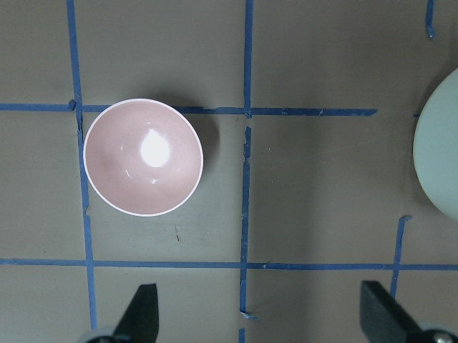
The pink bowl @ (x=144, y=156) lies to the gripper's left.
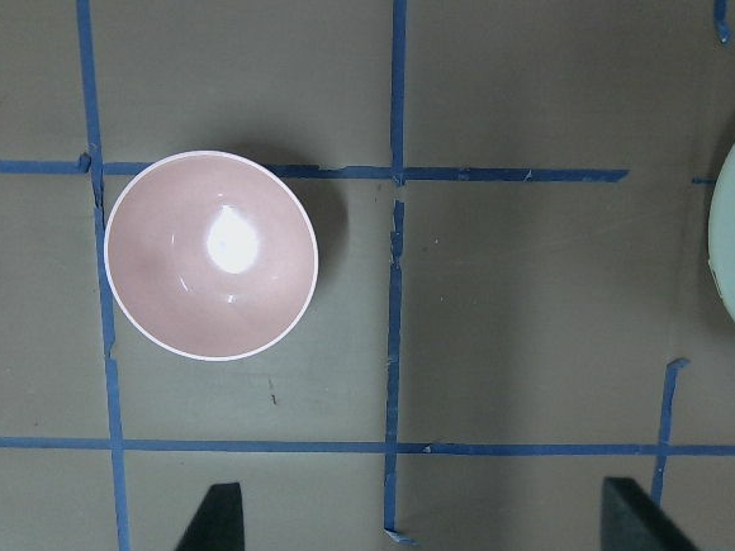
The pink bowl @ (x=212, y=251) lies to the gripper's left.
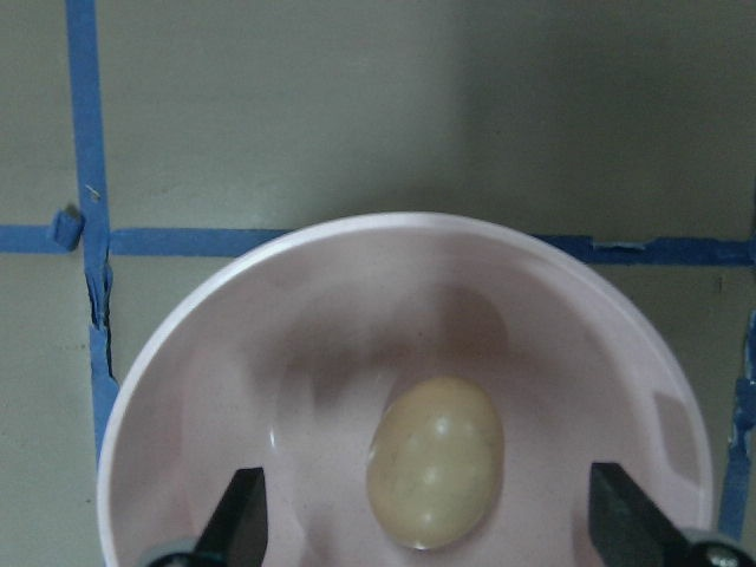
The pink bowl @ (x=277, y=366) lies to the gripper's left.
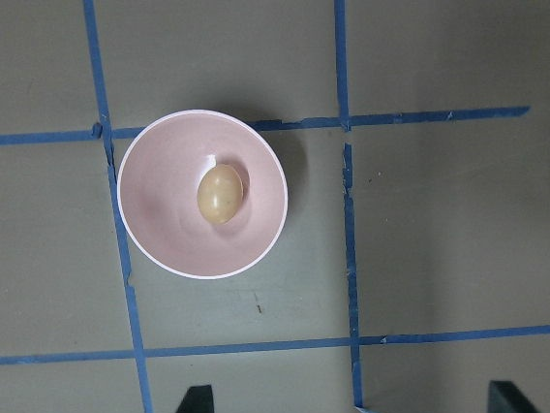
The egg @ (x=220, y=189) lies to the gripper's left.
